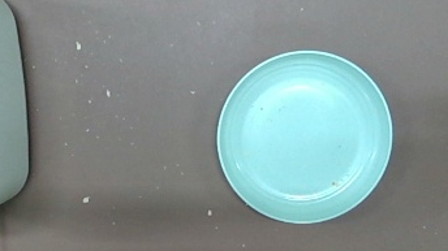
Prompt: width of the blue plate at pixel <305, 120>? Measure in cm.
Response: 19.7

